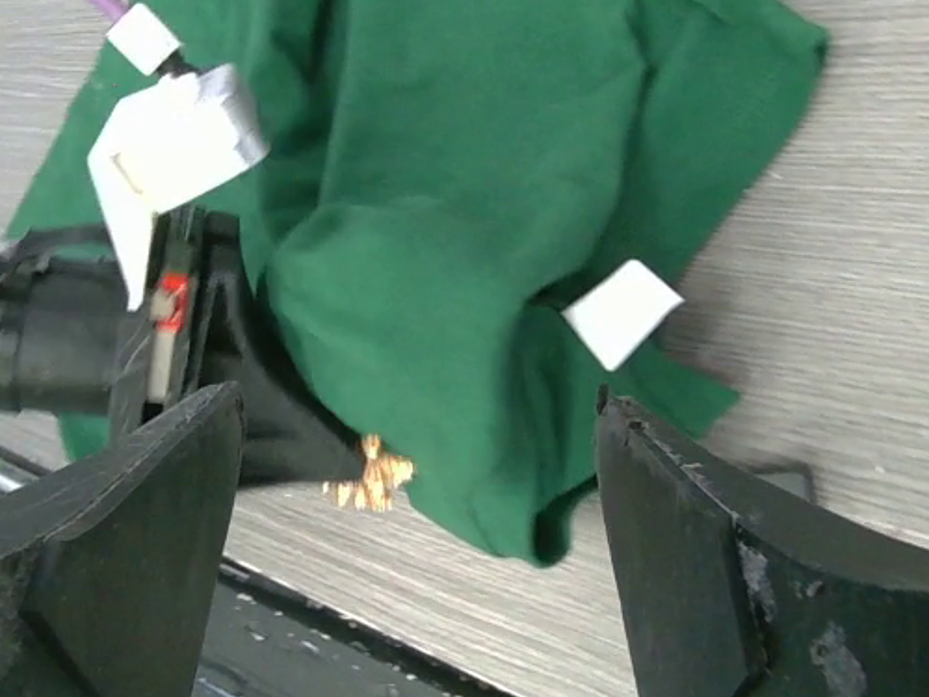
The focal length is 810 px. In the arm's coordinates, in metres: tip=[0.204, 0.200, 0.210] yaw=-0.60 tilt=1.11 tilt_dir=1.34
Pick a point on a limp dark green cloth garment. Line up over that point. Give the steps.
Limp dark green cloth garment: pixel (532, 84)
Spot straight below the gripper: (719, 417)
Gap right in the image ~ -0.062 m
Gap up in the image ~ 0.137 m
Image right, in the arm's axes = (cos(yaw), sin(yaw)) = (cos(-0.60), sin(-0.60)) = (0.825, -0.565)
Image up, in the arm's axes = (-sin(yaw), cos(yaw)) = (0.565, 0.825)
Move = gap right * image right + gap up * image up = -0.062 * (0.825, -0.565) + 0.137 * (0.565, 0.825) = (0.026, 0.148) m
New position = tip + move = (0.204, 0.200) + (0.026, 0.148) = (0.230, 0.348) m
Length of the move = sqrt(0.026**2 + 0.148**2) = 0.150 m
Already lined up (within 0.02 m)? 0.150 >= 0.02, so no
